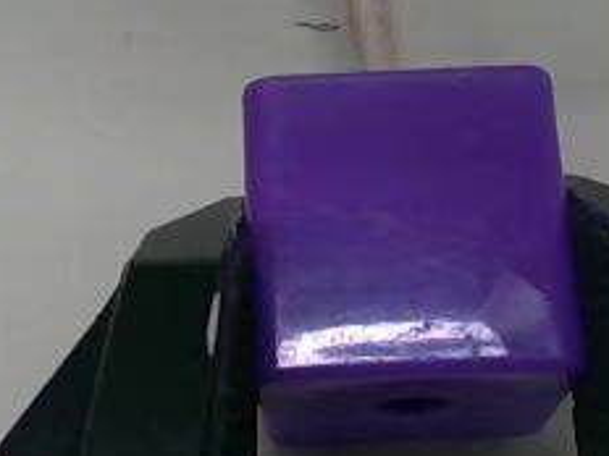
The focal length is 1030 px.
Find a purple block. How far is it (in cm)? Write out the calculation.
Position in the image: (405, 195)
Opposite edges: (403, 71), (420, 438)
Size in the image = √((420 - 403)² + (438 - 71)²) = 367 px
True size ≈ 3.4 cm
Depth = focal length × true size / size in the image = 1030 × 3.4 / 367 = 9.5 cm
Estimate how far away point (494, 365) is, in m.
0.08
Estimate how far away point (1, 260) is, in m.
0.11
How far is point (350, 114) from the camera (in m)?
0.09
